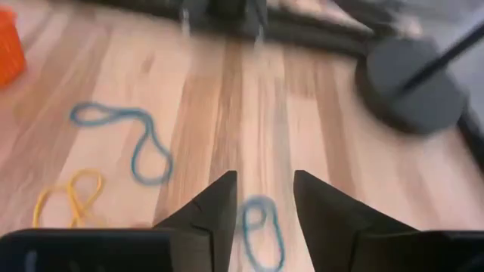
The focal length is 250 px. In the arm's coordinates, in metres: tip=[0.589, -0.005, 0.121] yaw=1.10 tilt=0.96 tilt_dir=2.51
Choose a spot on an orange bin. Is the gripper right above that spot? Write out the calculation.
Orange bin: pixel (12, 57)
Going straight down, the gripper lands at: (221, 238)
Offset right in the image ≈ -0.219 m
Offset up in the image ≈ 0.152 m
Image right, in the arm's axes = (cos(yaw), sin(yaw)) = (cos(1.10), sin(1.10)) = (0.454, 0.891)
Image up, in the arm's axes = (-sin(yaw), cos(yaw)) = (-0.891, 0.454)
Move = offset right × image right + offset up × image up = -0.219 × (0.454, 0.891) + 0.152 × (-0.891, 0.454) = (-0.235, -0.126) m
Target = tip + move = (0.589, -0.005) + (-0.235, -0.126) = (0.354, -0.131) m
Distance to move = √((-0.235)² + (-0.126)²) = 0.267 m
Lined up (within 0.02 m)? 0.267 ≥ 0.02, so no
